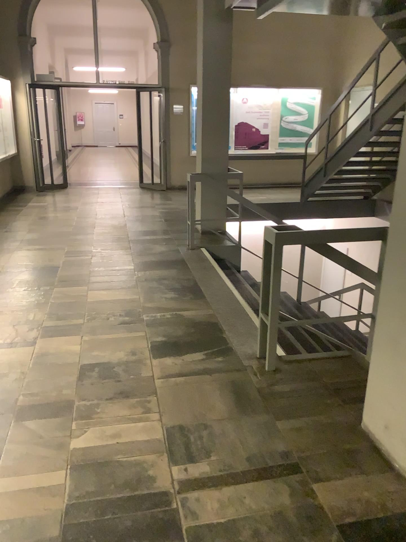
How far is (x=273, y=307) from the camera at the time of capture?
272 cm

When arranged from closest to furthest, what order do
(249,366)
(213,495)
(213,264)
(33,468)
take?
(213,495) < (33,468) < (249,366) < (213,264)

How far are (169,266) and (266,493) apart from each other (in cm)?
307

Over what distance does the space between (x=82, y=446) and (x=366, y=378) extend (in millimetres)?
1489

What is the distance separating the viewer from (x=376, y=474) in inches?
78.5

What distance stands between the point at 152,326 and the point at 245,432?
1.34 m

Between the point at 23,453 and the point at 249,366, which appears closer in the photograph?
the point at 23,453

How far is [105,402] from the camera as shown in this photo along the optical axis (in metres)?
2.47

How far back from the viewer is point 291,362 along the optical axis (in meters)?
2.90

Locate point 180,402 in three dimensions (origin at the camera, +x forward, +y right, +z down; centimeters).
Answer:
(250, -12, 76)

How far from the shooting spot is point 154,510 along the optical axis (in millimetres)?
1796

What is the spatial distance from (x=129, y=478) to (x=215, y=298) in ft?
7.01

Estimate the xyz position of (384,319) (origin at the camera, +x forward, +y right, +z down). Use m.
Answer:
(2.04, 0.83, 0.25)

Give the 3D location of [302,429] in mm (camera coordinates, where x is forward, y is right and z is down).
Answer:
(2277, 508, 834)

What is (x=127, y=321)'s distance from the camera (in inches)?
136

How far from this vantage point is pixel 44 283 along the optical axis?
13.8 ft

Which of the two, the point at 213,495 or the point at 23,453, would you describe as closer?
the point at 213,495

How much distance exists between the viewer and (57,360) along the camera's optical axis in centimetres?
289

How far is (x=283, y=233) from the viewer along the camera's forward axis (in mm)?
2674

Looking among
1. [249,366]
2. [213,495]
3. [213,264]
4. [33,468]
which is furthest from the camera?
[213,264]

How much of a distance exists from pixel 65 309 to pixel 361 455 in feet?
8.16

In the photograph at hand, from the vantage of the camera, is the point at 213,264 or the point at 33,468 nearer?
the point at 33,468

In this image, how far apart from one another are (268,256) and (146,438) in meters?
1.22
